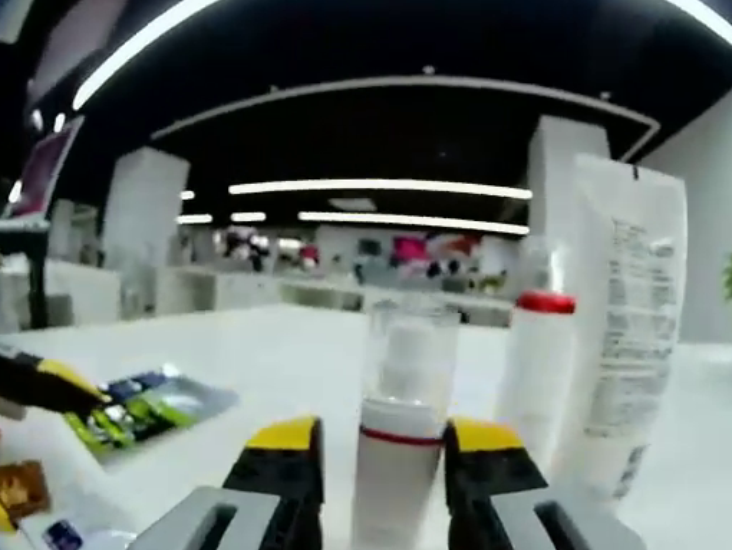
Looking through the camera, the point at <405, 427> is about 9.0 centimetres away.
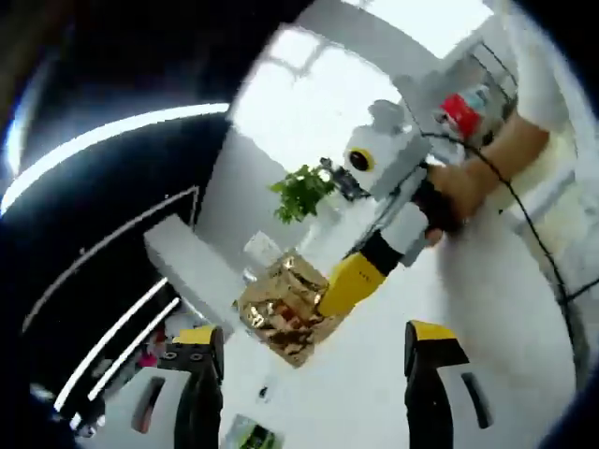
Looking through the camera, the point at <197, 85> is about 148.3 centimetres away.
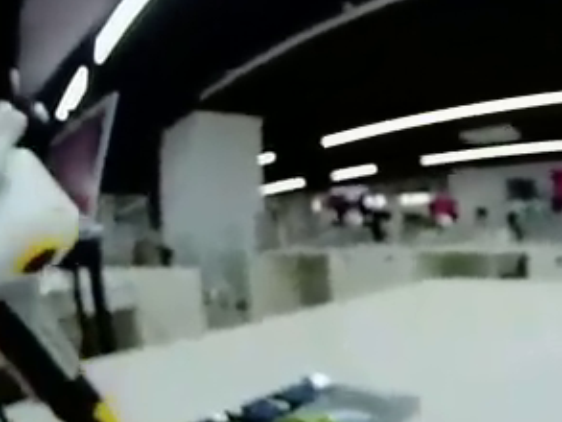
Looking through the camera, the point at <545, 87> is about 353.6 centimetres away.
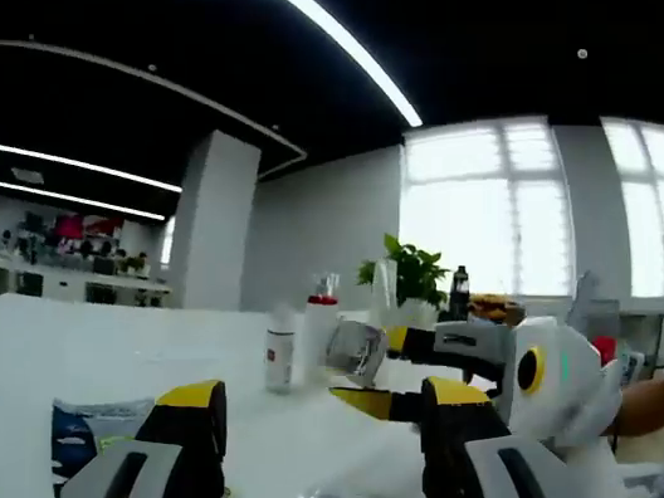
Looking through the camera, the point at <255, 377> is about 33.9 centimetres away.
